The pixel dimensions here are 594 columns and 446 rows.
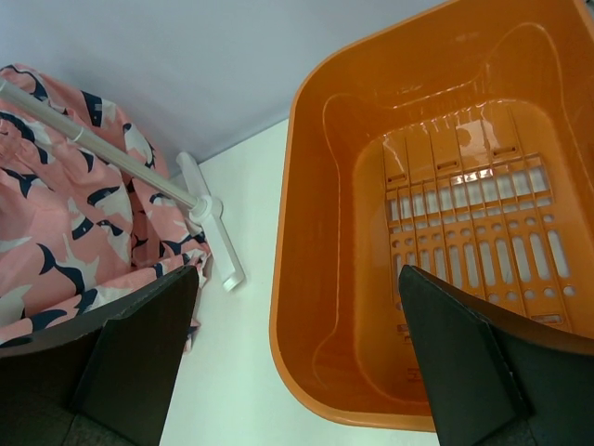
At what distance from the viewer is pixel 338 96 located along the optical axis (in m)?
0.450

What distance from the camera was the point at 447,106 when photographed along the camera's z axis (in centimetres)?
46.3

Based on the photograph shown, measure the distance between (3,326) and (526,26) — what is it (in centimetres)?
60.1

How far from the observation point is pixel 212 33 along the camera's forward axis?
0.560 m

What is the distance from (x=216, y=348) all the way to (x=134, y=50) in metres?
0.481

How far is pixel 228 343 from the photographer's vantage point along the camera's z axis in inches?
20.62

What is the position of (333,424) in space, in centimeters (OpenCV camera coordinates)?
(3.7, 22.0, 40.3)

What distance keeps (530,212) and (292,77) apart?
442 millimetres

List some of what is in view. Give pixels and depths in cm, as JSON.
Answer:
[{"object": "shorts", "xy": [74, 242], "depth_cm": 44.3}, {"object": "basket", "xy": [316, 232], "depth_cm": 38.8}]

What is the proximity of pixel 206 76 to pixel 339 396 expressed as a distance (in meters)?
0.551

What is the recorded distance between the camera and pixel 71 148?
1.664 ft

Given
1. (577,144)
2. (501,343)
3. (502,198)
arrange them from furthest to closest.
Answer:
(502,198) > (577,144) > (501,343)

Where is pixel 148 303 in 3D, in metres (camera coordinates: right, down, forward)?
(-0.044, 0.022, 0.105)

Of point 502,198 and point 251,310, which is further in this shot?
point 251,310

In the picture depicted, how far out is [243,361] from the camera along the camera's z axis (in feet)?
1.631

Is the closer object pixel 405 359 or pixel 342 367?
pixel 342 367

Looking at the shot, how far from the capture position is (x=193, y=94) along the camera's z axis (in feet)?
2.137

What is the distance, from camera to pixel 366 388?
0.363 meters
